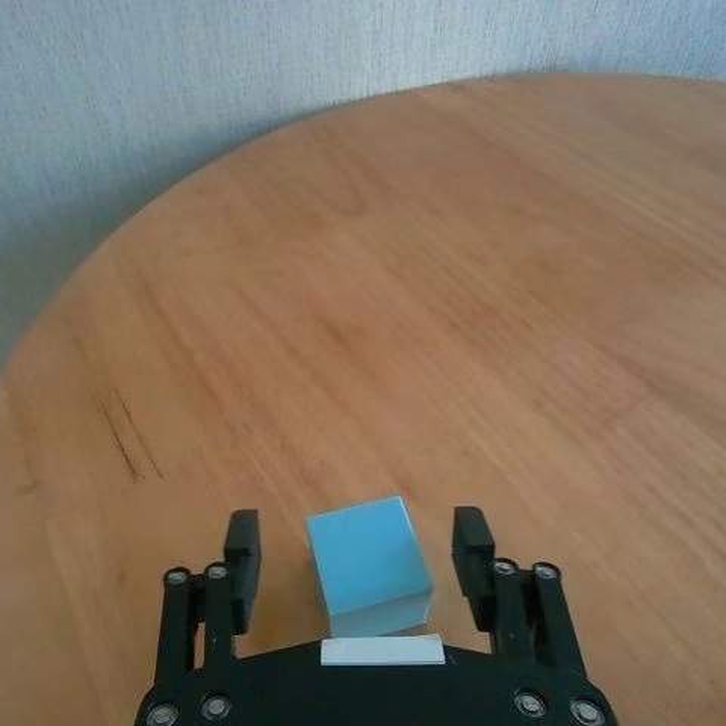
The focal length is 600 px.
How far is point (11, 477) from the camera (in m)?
0.226
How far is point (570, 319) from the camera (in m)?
0.265
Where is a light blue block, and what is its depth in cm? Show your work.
Location: (375, 581)
Opposite edges: (319, 581), (423, 558)
Size in pixels = sqrt((423 - 319)**2 + (581 - 558)**2) = 107 px
True size ~ 3.0 cm
Distance = focal length * true size / size in pixels = 600 * 3.0 / 107 = 16.8 cm
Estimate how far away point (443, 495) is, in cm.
21.3
